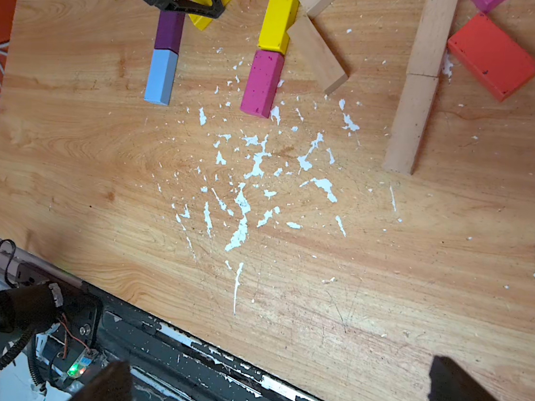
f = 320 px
The red block at x=502, y=66 stays put while the light blue block at x=162, y=70 is moved to it. Is that move closer to the camera or farther from the camera?
Options: farther | closer
Answer:
closer
Are the fingers to the right of the light blue block at x=162, y=70?
Options: No | Yes
Answer:
Yes
Which way — left or right — should the gripper slide to line up with the red block at x=502, y=66?
Options: left | right
Answer:
right
What's the vertical direction in the image for the gripper to retreat from the red block at x=502, y=66?
Options: up | down
Answer:
down
